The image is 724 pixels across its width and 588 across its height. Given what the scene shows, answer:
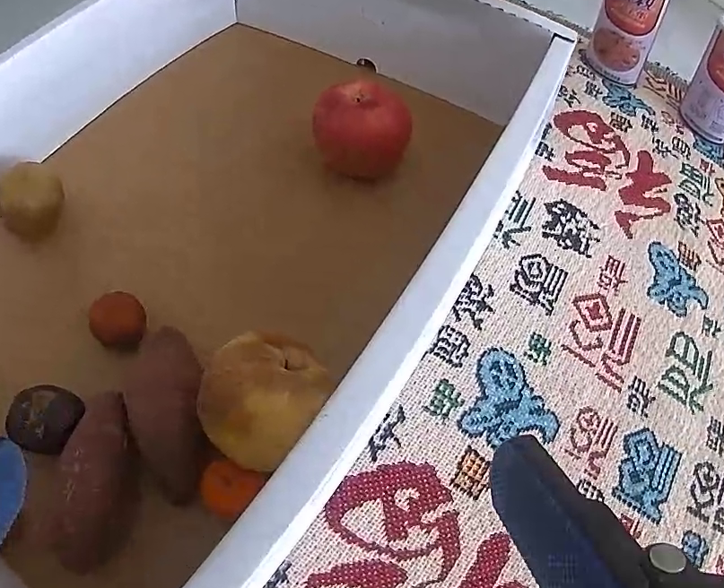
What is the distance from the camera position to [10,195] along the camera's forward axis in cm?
28.8

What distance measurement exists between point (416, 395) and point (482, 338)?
0.183ft

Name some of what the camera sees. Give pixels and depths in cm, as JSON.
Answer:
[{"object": "patterned cloth", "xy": [695, 382], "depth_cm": 32.3}, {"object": "yellow apple", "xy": [265, 400], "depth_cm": 21.5}]

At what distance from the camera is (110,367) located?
0.916ft

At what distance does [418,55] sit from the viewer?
0.413m

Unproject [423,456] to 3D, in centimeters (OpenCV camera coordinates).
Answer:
(3.4, 8.5, 28.1)

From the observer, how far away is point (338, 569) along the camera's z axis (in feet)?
0.803

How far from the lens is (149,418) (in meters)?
0.240

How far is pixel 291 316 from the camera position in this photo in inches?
12.23

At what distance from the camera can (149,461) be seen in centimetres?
24.0

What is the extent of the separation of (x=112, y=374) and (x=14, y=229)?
0.404ft

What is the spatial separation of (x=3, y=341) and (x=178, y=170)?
16.7 cm

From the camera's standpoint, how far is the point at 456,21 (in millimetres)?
374

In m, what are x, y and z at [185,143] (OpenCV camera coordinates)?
(-0.126, -0.110, 0.376)

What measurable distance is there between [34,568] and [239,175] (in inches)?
10.89

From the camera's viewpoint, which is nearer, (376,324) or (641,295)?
(376,324)

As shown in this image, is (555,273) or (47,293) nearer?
(47,293)

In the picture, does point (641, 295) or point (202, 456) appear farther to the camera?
point (641, 295)
